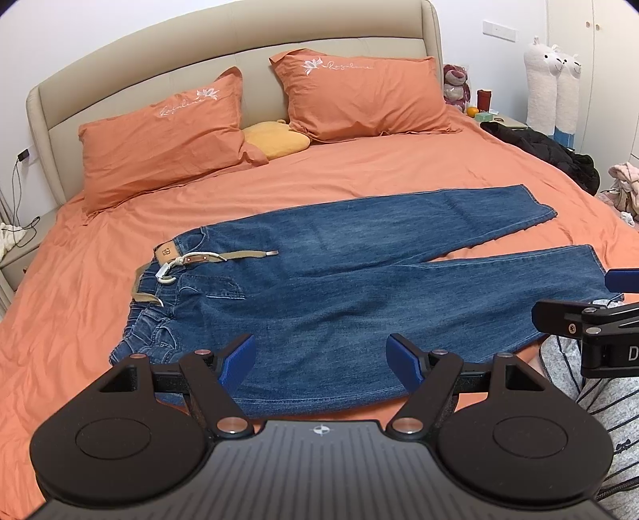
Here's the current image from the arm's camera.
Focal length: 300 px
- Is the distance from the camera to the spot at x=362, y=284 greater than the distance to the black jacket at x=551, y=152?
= No
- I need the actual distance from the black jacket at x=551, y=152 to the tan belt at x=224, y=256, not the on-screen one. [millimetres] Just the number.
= 1498
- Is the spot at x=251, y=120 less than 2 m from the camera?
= Yes
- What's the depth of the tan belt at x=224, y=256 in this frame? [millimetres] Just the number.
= 569
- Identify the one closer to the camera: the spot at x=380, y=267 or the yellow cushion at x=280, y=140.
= spot at x=380, y=267
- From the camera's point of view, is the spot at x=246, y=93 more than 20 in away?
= Yes
